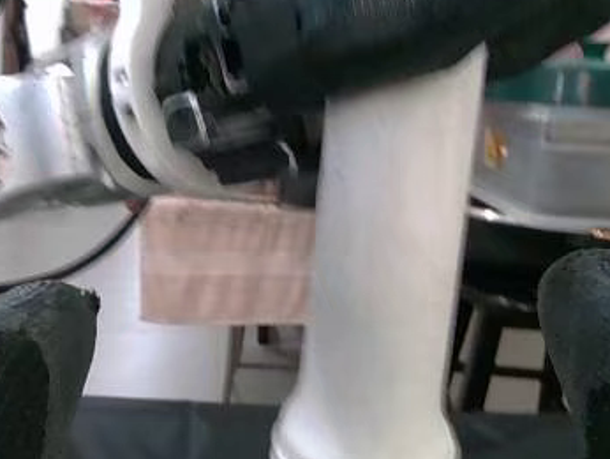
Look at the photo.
**Question:** How far does the camera sit from the spot at pixel (0, 424)? Tell me briefly.
**Answer:** It's 7.0 centimeters away.

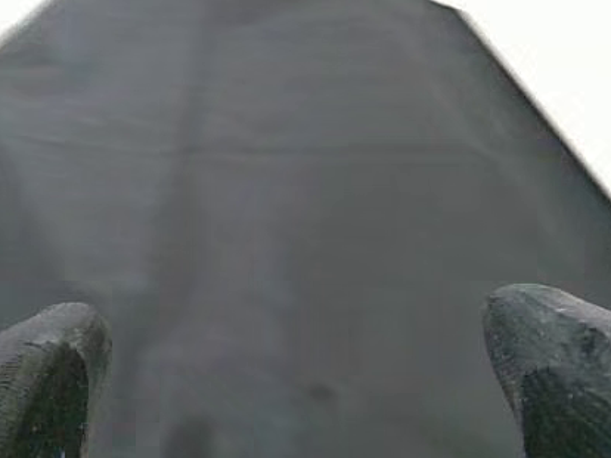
**Question:** How far does the camera sit from the spot at pixel (596, 426)? Tell me briefly.
**Answer:** It's 7.2 centimeters away.

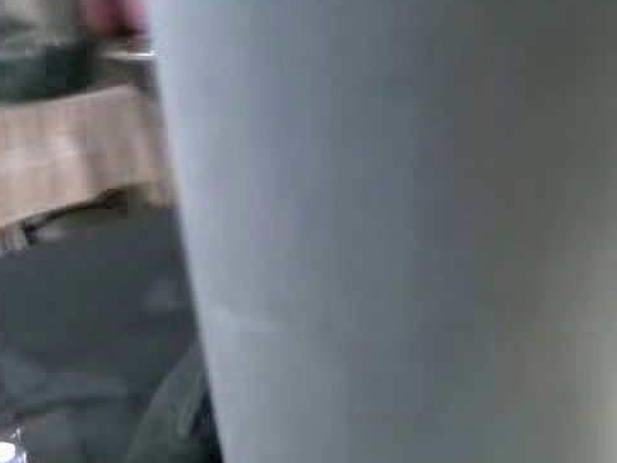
**Question:** How far does the camera sit from the spot at pixel (181, 370)? Tell me briefly.
**Answer:** It's 8.3 centimeters away.

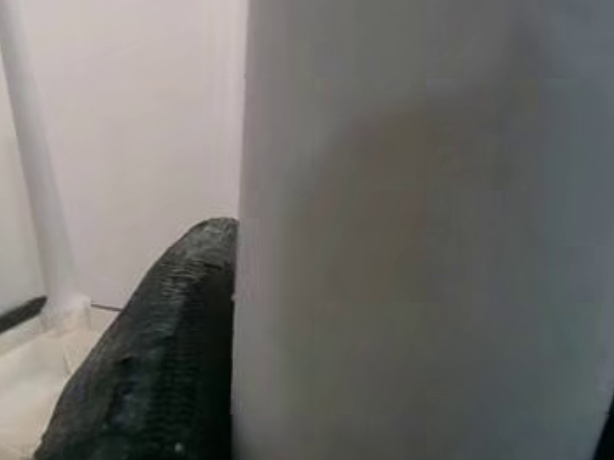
**Question:** How far does the camera sit from the spot at pixel (439, 104)? Tell me briefly.
**Answer:** It's 5.8 centimeters away.

